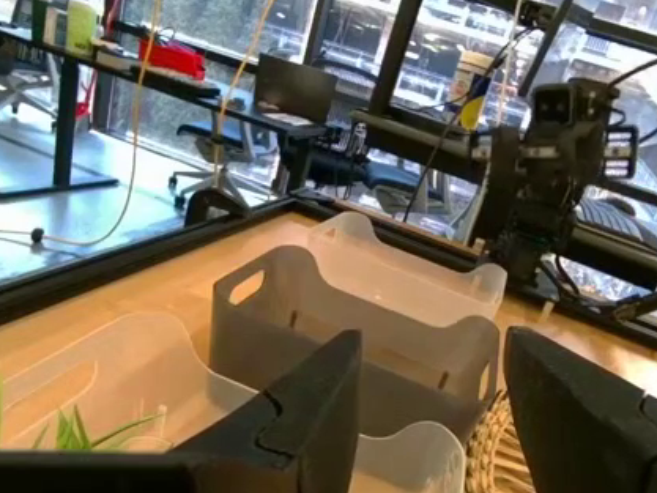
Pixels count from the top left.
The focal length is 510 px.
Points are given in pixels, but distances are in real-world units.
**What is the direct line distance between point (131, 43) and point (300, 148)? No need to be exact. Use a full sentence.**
Point (300, 148) lies at a distance from point (131, 43) of about 2.0 metres.

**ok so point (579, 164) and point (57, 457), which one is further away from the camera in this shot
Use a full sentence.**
Of point (579, 164) and point (57, 457), the one sitting further away is point (579, 164).

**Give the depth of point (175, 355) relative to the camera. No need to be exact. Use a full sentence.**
In camera coordinates, point (175, 355) has a depth of 0.3 metres.

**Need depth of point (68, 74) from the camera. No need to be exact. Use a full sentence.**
Point (68, 74) is at a depth of 2.9 metres.

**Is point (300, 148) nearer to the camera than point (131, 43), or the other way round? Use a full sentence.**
In this photo, of point (131, 43) and point (300, 148), the one closer to the camera is point (300, 148).

